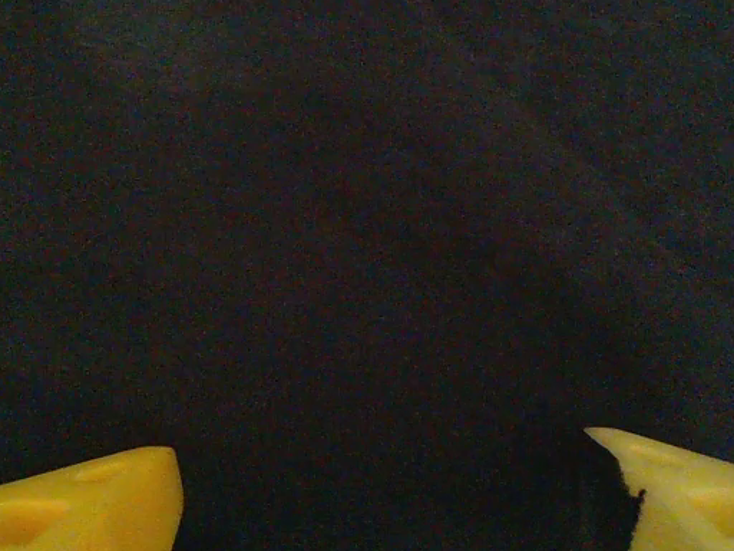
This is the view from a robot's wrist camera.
A string stretched from the point at [202, 307] to the point at [509, 22] would measure 7.0 cm.
Measured point to point, the point at [274, 258] and the point at [678, 530] are 6.7 cm apart.
As the crow flies, the point at [288, 317] to the point at [389, 378] is 2.1 cm.
The camera sees the point at [288, 317] at a depth of 9.8 cm.
Of the point at [445, 269] and the point at [678, 530], the camera is closer to the point at [678, 530].
In this image, the depth of the point at [202, 307] is roughly 9.7 cm.
